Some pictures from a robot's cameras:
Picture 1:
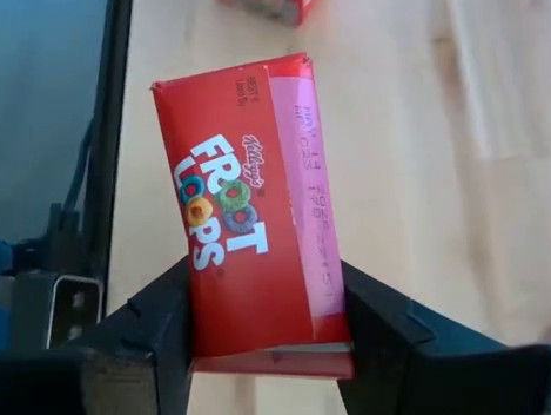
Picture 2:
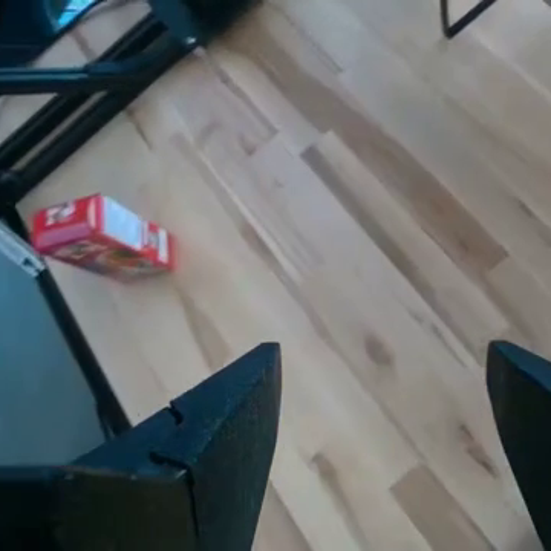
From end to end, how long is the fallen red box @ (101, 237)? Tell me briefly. 13.9cm.
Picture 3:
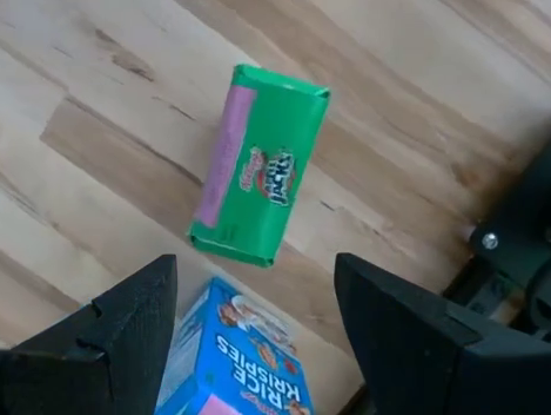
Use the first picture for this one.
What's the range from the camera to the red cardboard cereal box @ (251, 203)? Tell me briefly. Approximately 8.2cm.
